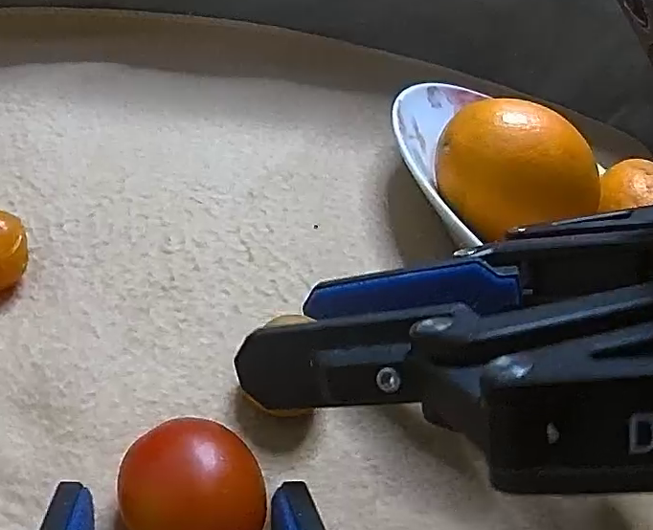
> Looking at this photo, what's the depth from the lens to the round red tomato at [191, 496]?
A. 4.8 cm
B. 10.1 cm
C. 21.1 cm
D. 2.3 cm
B
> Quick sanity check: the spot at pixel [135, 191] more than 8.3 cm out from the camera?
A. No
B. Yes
B
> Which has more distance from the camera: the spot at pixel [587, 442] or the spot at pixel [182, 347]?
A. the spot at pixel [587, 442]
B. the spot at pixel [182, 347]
B
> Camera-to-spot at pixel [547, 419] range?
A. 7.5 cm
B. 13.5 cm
A
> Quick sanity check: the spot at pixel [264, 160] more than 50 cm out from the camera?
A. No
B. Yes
A
